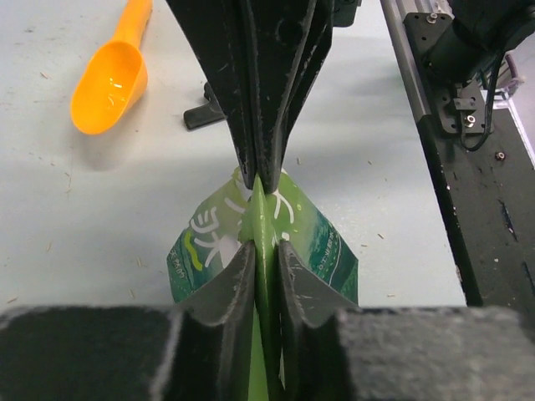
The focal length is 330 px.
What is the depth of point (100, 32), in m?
0.405
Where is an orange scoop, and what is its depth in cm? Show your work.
Location: (109, 79)
Endpoints: (95, 52), (146, 85)
Size in pixels = √((146 - 95)² + (85 - 52)²) = 61 px
Actual size ≈ 6.4 cm
Depth = focal length × actual size / size in pixels = 330 × 6.4 / 61 = 34.6 cm
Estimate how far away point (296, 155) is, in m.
0.371
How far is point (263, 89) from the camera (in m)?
0.124
